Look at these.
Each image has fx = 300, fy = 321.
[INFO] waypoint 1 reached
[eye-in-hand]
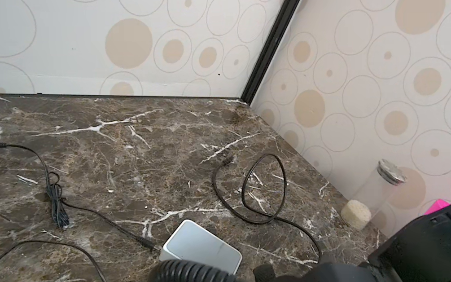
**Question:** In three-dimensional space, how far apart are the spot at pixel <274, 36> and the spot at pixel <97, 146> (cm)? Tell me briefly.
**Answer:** approx 61.5 centimetres

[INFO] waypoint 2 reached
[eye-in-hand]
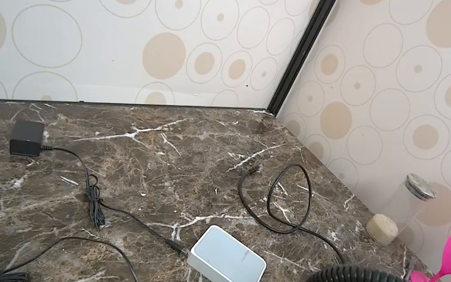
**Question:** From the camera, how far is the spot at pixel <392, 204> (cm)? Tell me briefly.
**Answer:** Roughly 63.7 centimetres from the viewpoint.

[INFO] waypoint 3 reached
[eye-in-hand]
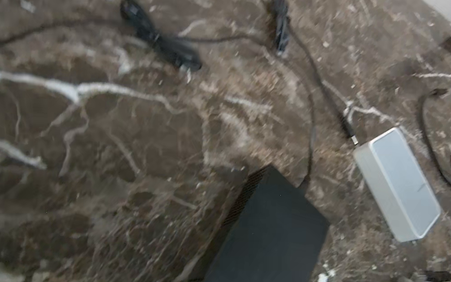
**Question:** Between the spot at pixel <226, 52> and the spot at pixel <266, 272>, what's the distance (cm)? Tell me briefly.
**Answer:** 17.7 centimetres or so.

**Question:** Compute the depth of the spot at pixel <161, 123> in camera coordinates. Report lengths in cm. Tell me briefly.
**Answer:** Approximately 21.7 centimetres.

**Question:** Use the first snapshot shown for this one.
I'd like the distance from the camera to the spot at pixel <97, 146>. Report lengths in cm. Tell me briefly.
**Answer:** The depth is 54.5 centimetres.

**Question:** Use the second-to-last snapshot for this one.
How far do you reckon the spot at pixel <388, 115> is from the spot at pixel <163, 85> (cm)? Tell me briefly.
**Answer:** ~58.1 centimetres

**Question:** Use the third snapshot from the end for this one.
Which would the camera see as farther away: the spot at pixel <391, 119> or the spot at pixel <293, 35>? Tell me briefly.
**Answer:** The spot at pixel <293, 35> is farther.

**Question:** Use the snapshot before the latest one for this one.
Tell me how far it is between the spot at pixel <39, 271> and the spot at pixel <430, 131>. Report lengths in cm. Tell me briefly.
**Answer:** Looks like 79.9 centimetres.

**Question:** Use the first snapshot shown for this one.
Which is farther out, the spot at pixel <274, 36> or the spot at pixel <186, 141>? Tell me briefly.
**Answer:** The spot at pixel <274, 36> is farther.

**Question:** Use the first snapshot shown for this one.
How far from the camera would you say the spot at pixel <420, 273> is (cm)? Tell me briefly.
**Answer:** Around 17.3 centimetres.

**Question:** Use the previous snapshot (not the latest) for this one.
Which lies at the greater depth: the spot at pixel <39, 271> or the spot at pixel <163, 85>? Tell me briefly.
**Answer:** The spot at pixel <163, 85> is more distant.

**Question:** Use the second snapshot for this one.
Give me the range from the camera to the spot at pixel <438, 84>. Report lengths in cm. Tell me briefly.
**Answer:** Close to 67.5 centimetres.

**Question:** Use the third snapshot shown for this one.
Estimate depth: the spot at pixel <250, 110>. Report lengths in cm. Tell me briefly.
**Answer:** Approximately 26.0 centimetres.

